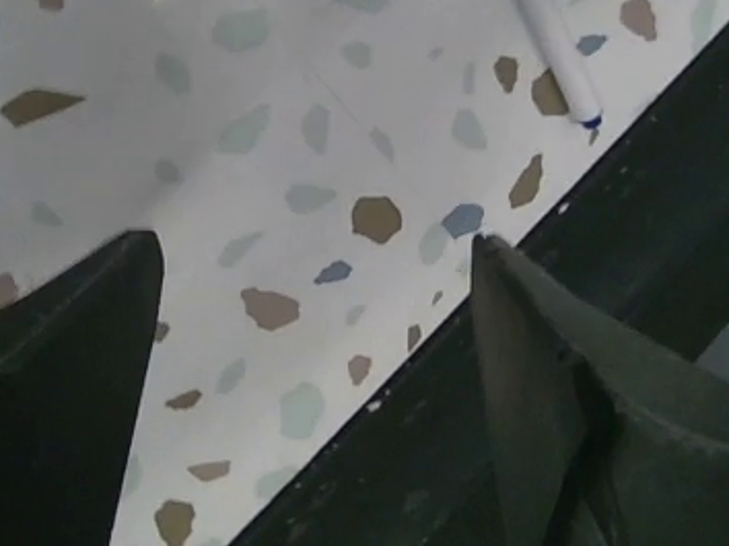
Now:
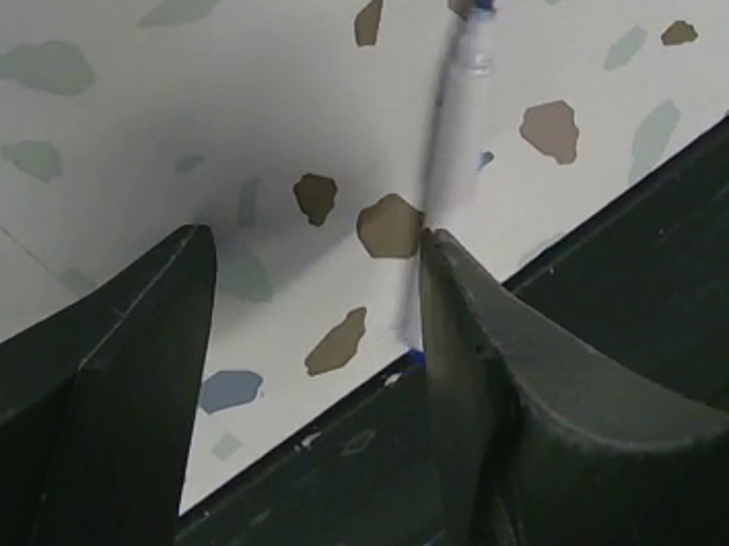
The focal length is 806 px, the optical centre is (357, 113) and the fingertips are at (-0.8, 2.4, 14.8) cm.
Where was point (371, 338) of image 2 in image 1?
[547, 179]
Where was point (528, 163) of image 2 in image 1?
[627, 41]
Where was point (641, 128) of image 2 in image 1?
[694, 12]
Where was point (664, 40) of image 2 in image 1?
out of view
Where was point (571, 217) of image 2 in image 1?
[661, 81]
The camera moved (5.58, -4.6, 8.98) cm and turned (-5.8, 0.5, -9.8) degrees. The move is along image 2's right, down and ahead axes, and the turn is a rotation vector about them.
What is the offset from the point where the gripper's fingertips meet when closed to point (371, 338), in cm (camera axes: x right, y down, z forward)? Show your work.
In image 1: (547, 179)
Lens distortion: small
With the camera's turn undone = (547, 179) rotated by (5.8, -0.5, 9.8) degrees = (532, 128)
Disparity in y = 128 − 338 = -210 px
Pixels from centre = 128 − 113 = 15 px
Depth = (focal length × move down − pixels from centre × move ahead) ÷ disparity = (806 × (-4.6) − 15 × 8.98) ÷ (-210) = (-3707.6 − 134.7) ÷ (-210) = -3842.3 ÷ (-210) = 18.3 cm
Right of the camera = (x − centre x) × depth ÷ focal length = (371 − 357) × 18.3 ÷ 806 = 0.3 cm
Down from the camera = (y − centre y) × depth ÷ focal length = (338 − 113) × 18.3 ÷ 806 = 5.1 cm
Offset = (right, down, depth) − fingertips = (0.3, 5.1, 18.3) − (-0.8, 2.4, 14.8) = (1.1, 2.7, 3.5) cm
Between the fingers? no
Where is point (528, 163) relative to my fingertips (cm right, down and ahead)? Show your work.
In image 1: (627, 41)
Lens distortion: small
With the camera's turn undone = (627, 41) rotated by (5.8, -0.5, 9.8) degrees = (638, 6)
Disparity in y = 6 − 163 = -157 px
Pixels from centre = 6 − 113 = -107 px
Depth = (focal length × move down − pixels from centre × move ahead) ÷ disparity = (806 × (-4.6) − (-107) × 8.98) ÷ (-157) = (-3707.6 − (-960.86)) ÷ (-157) = -2746.74 ÷ (-157) = 17.5 cm
Right of the camera = (x − centre x) × depth ÷ focal length = (528 − 357) × 17.5 ÷ 806 = 3.7 cm
Down from the camera = (y − centre y) × depth ÷ focal length = (163 − 113) × 17.5 ÷ 806 = 1.1 cm
Offset = (right, down, depth) − fingertips = (3.7, 1.1, 17.5) − (-0.8, 2.4, 14.8) = (4.5, -1.3, 2.7) cm
Between the fingers? no
